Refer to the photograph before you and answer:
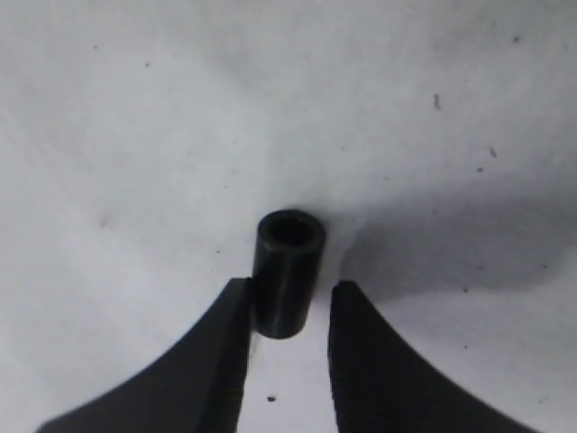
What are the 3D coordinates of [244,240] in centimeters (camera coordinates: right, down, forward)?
(-1.3, 1.3, 13.4)

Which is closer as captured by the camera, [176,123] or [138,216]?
[176,123]

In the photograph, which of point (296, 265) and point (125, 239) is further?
point (125, 239)

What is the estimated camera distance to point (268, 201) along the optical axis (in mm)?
123

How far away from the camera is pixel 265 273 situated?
0.363ft

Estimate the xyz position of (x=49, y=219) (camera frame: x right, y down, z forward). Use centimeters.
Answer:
(-9.0, 0.8, 16.7)

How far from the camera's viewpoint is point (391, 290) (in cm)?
12.3

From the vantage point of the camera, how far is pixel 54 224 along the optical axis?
167 mm

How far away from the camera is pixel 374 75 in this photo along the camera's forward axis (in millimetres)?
93

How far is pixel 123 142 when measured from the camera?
131mm

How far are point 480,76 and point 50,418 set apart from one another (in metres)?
0.321

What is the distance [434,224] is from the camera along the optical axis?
0.107m

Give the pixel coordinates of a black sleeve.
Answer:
[288, 244]

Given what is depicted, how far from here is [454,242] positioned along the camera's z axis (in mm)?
107

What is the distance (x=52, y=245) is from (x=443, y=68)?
0.519 feet

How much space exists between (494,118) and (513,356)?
2.70 inches

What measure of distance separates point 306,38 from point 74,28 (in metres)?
0.064

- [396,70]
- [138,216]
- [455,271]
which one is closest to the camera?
[396,70]
